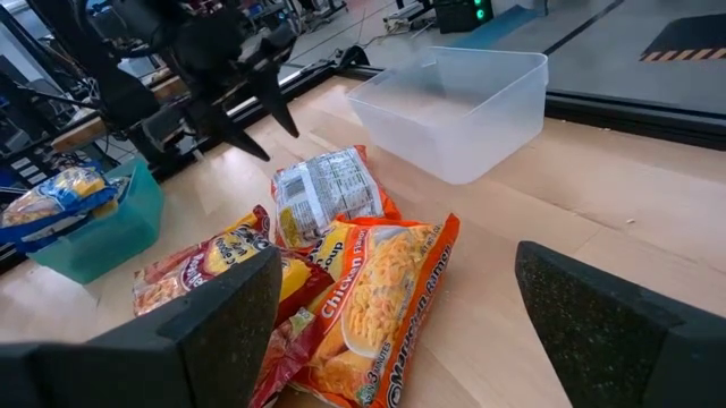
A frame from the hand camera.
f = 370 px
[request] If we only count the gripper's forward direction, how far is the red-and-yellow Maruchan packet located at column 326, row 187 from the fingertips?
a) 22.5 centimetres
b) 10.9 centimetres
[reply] a) 22.5 centimetres
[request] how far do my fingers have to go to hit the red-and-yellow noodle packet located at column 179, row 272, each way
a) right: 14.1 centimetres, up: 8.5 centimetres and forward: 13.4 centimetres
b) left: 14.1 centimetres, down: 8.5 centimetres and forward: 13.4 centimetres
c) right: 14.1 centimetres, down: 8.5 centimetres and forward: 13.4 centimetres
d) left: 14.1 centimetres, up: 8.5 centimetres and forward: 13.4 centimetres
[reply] b) left: 14.1 centimetres, down: 8.5 centimetres and forward: 13.4 centimetres
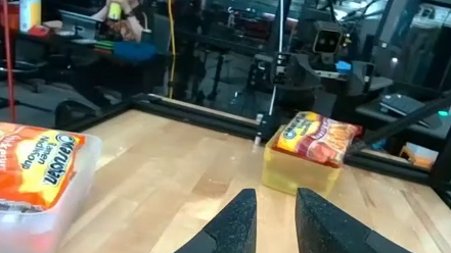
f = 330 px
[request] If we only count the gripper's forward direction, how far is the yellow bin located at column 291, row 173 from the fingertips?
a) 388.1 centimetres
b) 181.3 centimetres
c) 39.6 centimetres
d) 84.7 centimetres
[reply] c) 39.6 centimetres
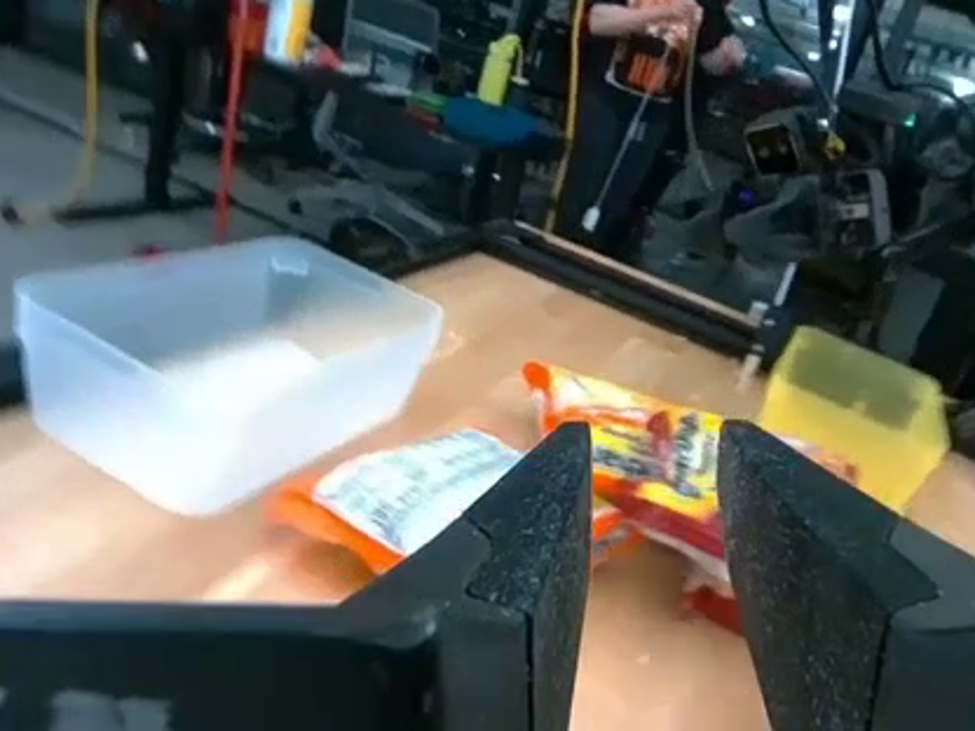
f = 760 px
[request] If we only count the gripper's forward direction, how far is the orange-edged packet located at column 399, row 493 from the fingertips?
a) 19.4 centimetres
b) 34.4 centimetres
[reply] a) 19.4 centimetres
